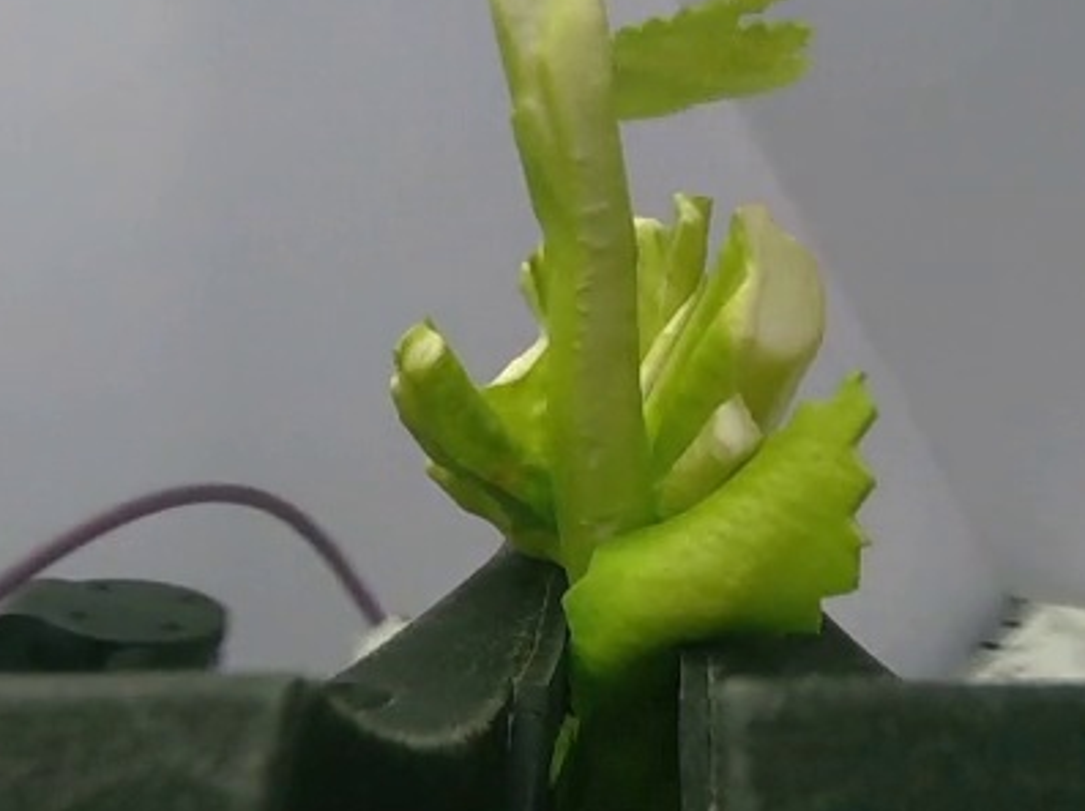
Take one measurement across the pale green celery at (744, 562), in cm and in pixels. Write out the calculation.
Actual size: about 1.4 cm
Endpoints: (701, 502), (793, 631)
Apparent size = sqrt((793 - 701)^2 + (631 - 502)^2) = 158 px
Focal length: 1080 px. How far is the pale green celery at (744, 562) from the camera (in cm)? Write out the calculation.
Distance = focal length * actual size / apparent size = 1080 * 1.4 / 158 = 9.6 cm
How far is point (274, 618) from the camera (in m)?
0.690
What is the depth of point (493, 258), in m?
0.765
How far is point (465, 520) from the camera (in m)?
0.751
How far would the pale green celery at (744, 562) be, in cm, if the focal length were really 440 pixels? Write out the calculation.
Distance = focal length * actual size / apparent size = 440 * 1.4 / 158 = 3.9 cm
